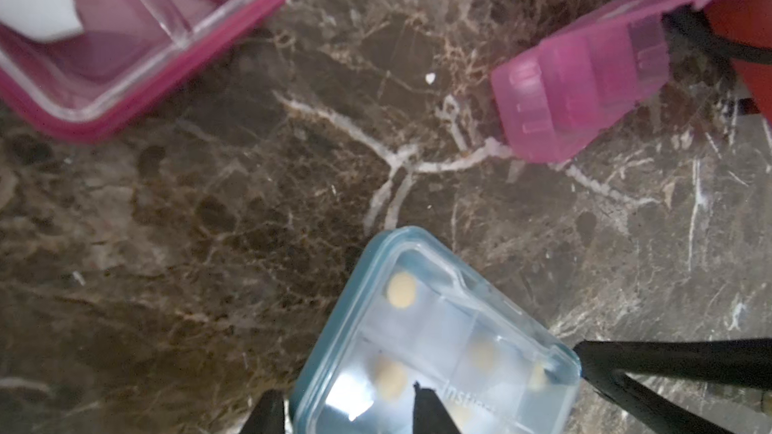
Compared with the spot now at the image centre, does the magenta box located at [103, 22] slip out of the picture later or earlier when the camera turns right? Earlier.
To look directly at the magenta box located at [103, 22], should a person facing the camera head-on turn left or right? Right.
